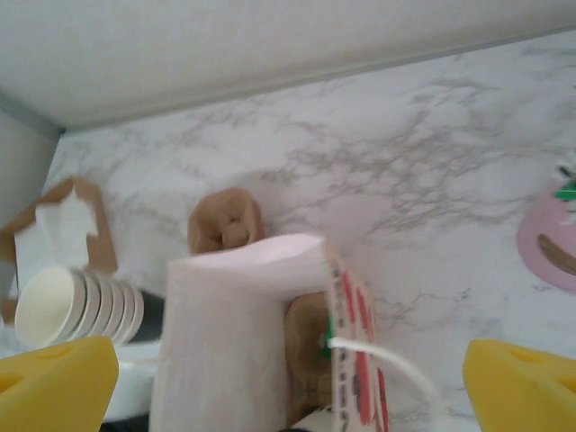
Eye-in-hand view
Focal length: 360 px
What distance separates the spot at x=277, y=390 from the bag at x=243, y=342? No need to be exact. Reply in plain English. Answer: Around 10 centimeters.
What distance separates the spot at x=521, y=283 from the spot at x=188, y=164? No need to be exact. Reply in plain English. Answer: Around 54 centimeters.
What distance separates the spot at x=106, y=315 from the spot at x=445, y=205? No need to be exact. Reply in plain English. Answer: Around 43 centimeters.
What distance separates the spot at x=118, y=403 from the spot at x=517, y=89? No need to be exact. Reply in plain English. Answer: Around 72 centimeters.
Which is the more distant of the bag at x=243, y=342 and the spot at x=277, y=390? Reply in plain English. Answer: The more distant is the spot at x=277, y=390.
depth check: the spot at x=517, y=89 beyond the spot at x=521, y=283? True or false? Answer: True
